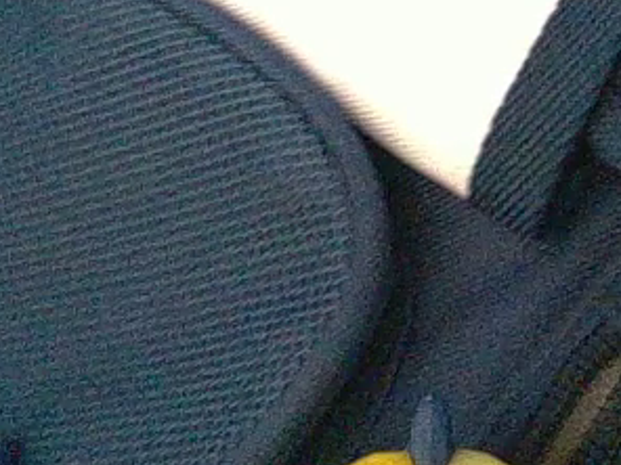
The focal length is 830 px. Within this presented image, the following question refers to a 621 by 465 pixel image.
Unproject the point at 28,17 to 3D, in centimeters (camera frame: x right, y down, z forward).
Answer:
(-4.9, -3.8, 15.2)

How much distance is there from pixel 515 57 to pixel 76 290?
7.9 centimetres

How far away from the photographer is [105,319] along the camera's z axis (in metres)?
0.134

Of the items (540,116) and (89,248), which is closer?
(540,116)

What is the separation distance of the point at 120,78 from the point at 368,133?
0.044 m

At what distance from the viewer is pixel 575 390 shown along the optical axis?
0.104 metres

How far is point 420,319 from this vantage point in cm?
11.9

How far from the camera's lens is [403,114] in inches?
4.56

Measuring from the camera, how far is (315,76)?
0.407 ft

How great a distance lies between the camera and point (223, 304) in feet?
0.398

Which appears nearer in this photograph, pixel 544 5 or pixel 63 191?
pixel 544 5

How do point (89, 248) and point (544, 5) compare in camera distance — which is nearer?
point (544, 5)

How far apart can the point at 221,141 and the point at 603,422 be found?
0.221 ft

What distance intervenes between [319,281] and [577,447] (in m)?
0.040

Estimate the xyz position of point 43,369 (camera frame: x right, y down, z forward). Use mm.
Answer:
(-42, 22, 139)

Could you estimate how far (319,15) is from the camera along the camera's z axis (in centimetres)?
12.3

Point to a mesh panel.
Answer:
(49, 229)

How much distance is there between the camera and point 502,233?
113 mm
